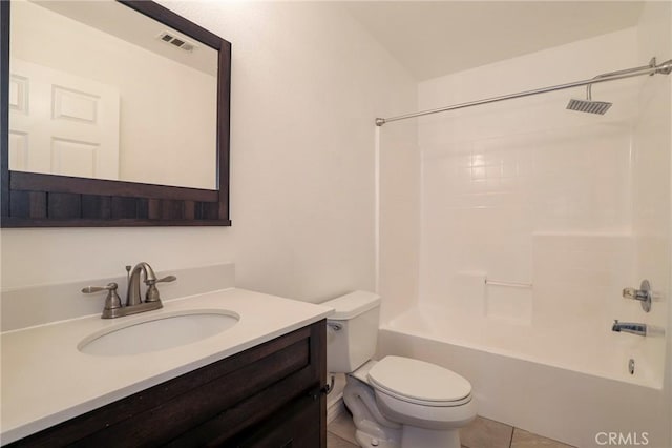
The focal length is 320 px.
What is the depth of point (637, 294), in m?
1.608
